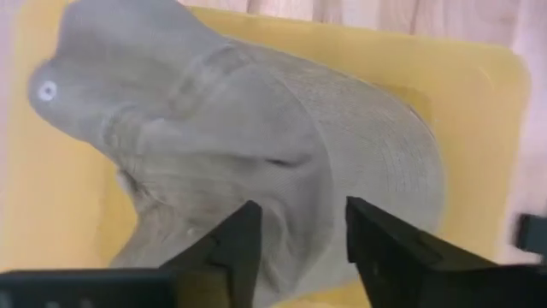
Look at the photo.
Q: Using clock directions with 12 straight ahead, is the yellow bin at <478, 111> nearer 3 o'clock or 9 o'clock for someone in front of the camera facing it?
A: 9 o'clock
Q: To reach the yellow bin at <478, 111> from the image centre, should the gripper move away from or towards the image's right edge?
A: towards
